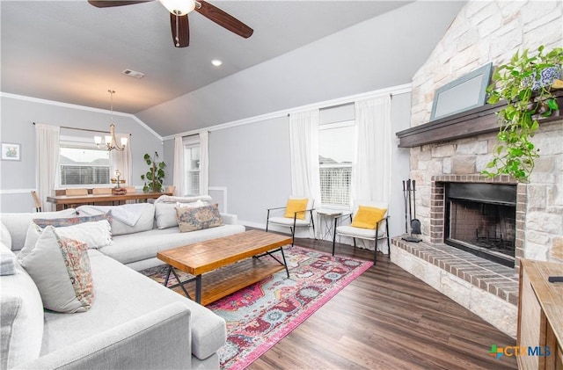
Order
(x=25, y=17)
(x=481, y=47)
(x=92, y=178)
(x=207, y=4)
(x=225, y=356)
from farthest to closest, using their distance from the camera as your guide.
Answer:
1. (x=92, y=178)
2. (x=25, y=17)
3. (x=481, y=47)
4. (x=207, y=4)
5. (x=225, y=356)

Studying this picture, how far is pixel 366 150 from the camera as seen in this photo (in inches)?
156

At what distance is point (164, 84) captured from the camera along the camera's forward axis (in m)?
5.00

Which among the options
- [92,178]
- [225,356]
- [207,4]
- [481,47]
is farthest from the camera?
[92,178]

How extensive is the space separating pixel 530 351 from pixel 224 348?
1.68m

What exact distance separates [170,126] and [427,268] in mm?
6879

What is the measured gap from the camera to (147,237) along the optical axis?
2910mm

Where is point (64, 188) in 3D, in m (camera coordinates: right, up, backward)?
(-5.16, -0.08, -6.00)

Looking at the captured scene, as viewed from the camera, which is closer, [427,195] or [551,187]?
[551,187]

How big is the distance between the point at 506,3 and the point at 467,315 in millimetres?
2704

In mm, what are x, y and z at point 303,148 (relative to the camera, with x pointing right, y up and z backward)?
(417, 670, -4691)

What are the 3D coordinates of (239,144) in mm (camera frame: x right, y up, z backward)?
(-976, 945, -5895)

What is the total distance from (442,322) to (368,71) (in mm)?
3162

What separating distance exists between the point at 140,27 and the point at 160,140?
16.9 ft

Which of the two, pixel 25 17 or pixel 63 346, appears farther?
pixel 25 17

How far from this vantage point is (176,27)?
2.15 metres

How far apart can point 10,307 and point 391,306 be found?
241cm

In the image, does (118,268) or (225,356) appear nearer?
(225,356)

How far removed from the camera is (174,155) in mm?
7398

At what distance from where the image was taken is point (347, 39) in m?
3.28

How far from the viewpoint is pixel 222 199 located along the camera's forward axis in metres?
6.39

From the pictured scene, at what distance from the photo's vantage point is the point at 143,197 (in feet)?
18.1

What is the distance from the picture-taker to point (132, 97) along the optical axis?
566 centimetres
